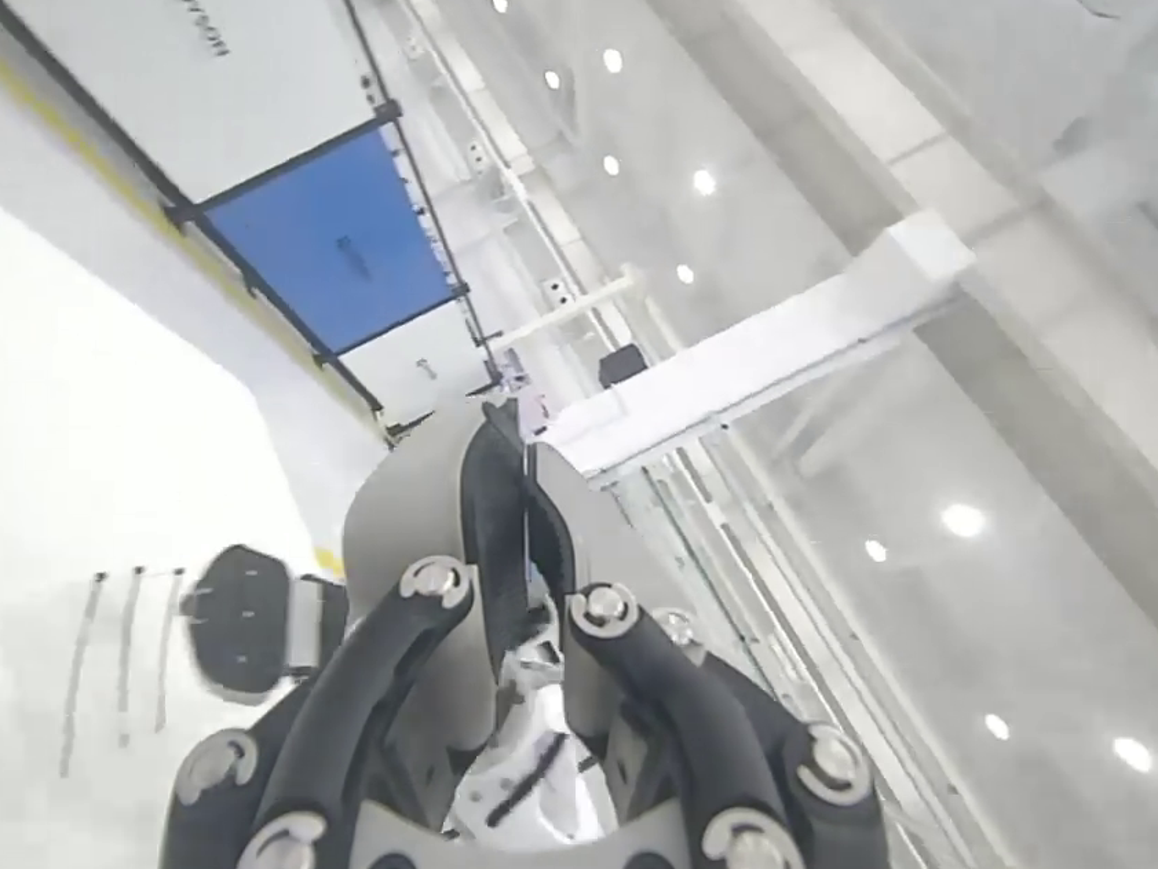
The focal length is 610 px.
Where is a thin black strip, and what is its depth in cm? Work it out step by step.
Location: (387, 113)
Opposite edges: (202, 211), (399, 106)
Size in pixels = sqrt((399 - 202)^2 + (211 - 106)^2) = 223 px
Actual size ≈ 94.9 cm
Depth = focal length * actual size / size in pixels = 610 * 94.9 / 223 = 259.6 cm
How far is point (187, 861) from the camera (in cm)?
6.4
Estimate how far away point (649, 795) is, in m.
0.078
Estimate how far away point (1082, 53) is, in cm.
233.3
